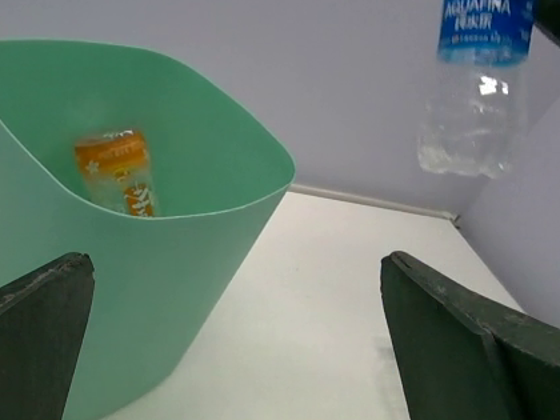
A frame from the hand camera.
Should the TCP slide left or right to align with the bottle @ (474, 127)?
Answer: right
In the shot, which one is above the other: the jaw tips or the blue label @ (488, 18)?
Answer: the blue label @ (488, 18)
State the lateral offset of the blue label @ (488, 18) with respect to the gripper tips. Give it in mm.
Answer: 146 mm right
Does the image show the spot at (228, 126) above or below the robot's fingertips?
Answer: above
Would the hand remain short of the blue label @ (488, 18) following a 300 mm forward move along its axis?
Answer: no
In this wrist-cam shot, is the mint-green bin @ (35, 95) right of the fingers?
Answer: no
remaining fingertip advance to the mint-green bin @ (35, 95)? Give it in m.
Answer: about 0.245 m
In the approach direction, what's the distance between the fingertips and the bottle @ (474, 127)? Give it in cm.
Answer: about 15.3 cm
